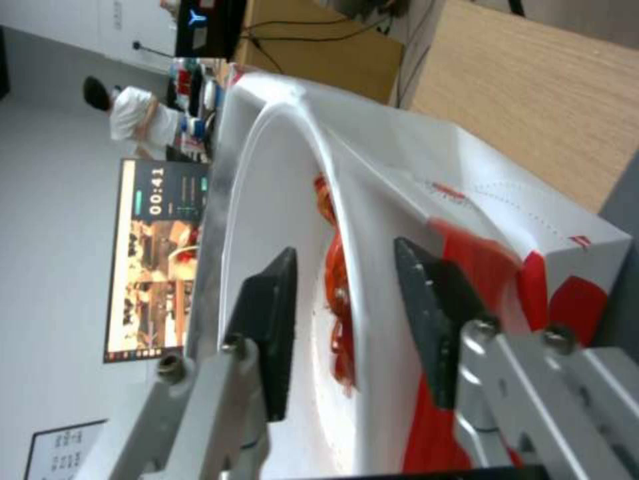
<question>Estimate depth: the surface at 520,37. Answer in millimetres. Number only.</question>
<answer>364</answer>
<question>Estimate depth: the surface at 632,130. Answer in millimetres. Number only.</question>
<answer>278</answer>
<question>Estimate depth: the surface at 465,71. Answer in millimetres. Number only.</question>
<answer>424</answer>
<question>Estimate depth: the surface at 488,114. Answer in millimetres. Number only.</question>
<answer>396</answer>
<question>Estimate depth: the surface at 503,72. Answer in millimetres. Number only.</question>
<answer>380</answer>
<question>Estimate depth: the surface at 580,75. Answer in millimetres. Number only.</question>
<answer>312</answer>
